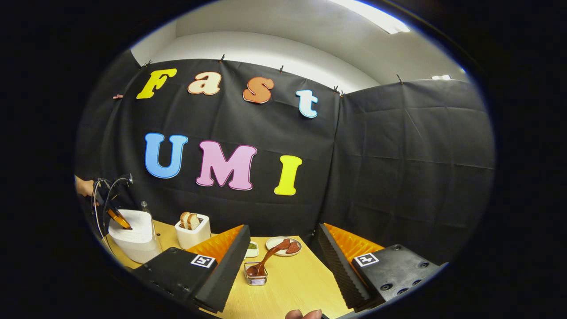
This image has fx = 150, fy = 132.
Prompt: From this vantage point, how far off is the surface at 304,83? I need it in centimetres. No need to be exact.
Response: 101 cm

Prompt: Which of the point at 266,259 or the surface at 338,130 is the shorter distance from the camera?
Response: the point at 266,259

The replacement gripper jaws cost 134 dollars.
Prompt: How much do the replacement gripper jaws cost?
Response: The replacement gripper jaws cost 134 dollars.

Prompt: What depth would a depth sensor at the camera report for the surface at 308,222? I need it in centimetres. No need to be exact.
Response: 101 cm

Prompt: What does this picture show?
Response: A fisheye view shows a two-jawed gripper over a wooden table with small containers and dishes, in front of a black curtain with colorful letters on it.

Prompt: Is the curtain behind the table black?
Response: Yes, the curtain behind the table is black.

